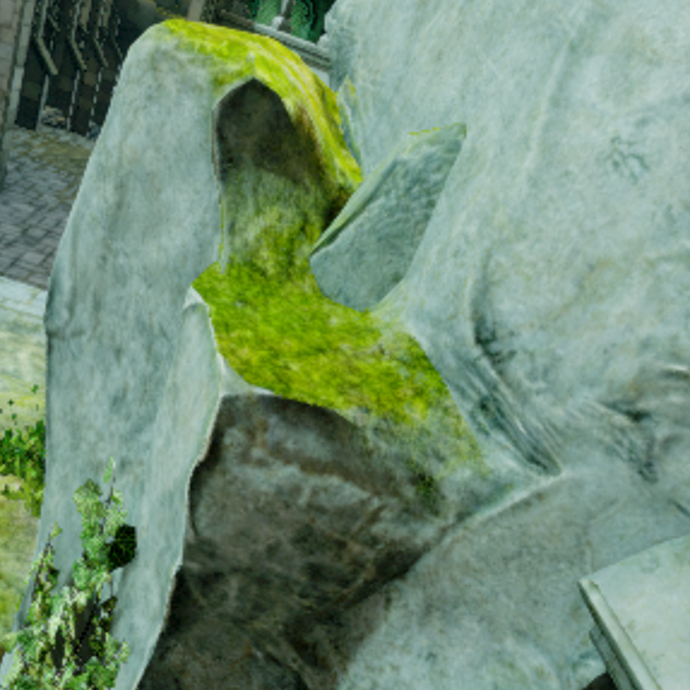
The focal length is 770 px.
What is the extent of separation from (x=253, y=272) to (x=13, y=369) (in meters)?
11.9

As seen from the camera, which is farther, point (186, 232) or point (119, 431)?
point (119, 431)

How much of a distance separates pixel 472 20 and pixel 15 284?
16180 mm

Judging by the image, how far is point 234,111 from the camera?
3.41 metres

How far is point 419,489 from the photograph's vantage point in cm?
252

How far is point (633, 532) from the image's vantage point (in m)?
2.21

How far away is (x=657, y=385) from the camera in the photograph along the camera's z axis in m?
2.15

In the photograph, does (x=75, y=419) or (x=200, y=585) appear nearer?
(x=200, y=585)

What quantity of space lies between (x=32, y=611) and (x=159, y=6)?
5846 cm

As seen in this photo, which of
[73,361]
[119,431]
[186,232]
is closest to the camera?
[186,232]

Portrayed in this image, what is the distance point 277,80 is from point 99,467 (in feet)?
7.38

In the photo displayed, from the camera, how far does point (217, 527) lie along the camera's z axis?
8.70 feet

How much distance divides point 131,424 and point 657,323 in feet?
9.18

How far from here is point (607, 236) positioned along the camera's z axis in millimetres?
2317

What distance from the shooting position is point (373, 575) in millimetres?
2623

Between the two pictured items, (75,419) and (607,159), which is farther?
(75,419)

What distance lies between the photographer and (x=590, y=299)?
2.32m

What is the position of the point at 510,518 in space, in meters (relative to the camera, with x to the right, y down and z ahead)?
(0.53, 0.56, 2.40)

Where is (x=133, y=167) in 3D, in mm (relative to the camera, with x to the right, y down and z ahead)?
(-1000, -829, 3810)

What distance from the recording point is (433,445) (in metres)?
2.53

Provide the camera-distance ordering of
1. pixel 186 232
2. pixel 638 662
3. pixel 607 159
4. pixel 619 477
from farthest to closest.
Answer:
pixel 186 232
pixel 607 159
pixel 619 477
pixel 638 662

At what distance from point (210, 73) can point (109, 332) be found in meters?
1.45

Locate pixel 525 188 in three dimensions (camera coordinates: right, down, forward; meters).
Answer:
(0.60, -0.51, 2.58)
